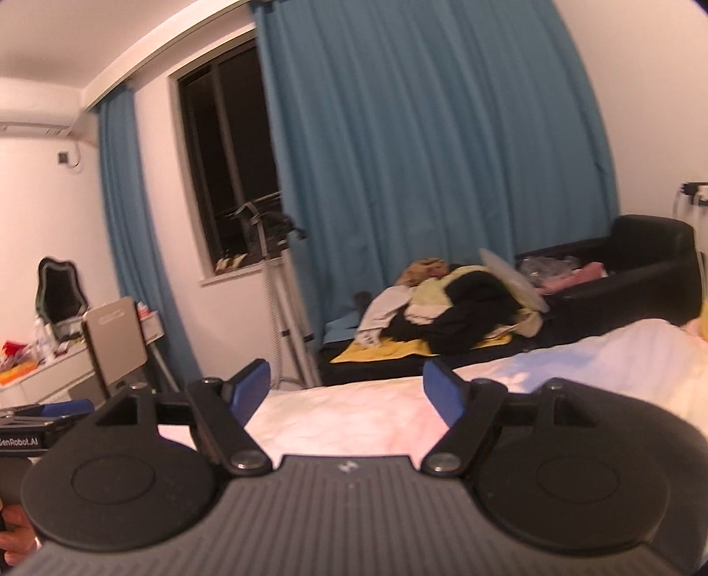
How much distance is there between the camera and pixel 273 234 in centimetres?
137.7

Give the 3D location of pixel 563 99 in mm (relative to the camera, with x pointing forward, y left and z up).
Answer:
(1231, -1104, 965)

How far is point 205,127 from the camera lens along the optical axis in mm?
1800

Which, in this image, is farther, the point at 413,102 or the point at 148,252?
the point at 148,252

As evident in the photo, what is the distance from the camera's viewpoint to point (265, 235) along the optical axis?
1.403 metres

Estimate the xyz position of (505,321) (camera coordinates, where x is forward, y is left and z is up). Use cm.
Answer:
(110.2, -56.5, -12.3)

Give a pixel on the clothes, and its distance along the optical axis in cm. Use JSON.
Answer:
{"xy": [456, 306], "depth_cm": 111.8}

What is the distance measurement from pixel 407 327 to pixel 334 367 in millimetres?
306

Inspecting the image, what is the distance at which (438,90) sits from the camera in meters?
1.347

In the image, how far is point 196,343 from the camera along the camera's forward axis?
203.6cm

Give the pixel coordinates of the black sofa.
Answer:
(641, 262)

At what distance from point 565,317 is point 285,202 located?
128.7 cm

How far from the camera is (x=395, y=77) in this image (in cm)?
137.3

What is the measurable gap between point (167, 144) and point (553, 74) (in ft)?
7.541

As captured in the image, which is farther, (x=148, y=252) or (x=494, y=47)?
(x=148, y=252)

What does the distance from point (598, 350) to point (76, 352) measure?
1989 mm

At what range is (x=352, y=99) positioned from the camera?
1.446m

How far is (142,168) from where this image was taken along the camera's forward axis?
1811 mm
